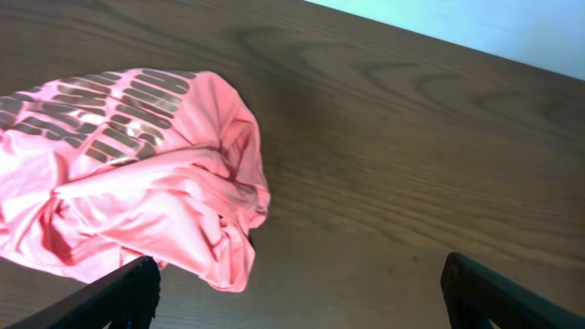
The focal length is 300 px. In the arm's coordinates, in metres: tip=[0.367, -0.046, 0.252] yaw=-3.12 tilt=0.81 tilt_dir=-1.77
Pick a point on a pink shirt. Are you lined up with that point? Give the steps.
Pink shirt: pixel (132, 182)
Spot straight below the gripper: (242, 267)
Error right in the image ≈ -0.117 m
Error up in the image ≈ 0.082 m
Image right, in the arm's axes = (cos(yaw), sin(yaw)) = (cos(-3.12), sin(-3.12)) = (-1.000, -0.022)
Image up, in the arm's axes = (-sin(yaw), cos(yaw)) = (0.022, -1.000)
Move = error right × image right + error up × image up = -0.117 × (-1.000, -0.022) + 0.082 × (0.022, -1.000) = (0.119, -0.079) m
Target = tip + move = (0.367, -0.046) + (0.119, -0.079) = (0.486, -0.125) m
Length of the move = √(0.119² + (-0.079)²) = 0.143 m
Lined up (within 0.02 m)? 0.143 ≥ 0.02, so no
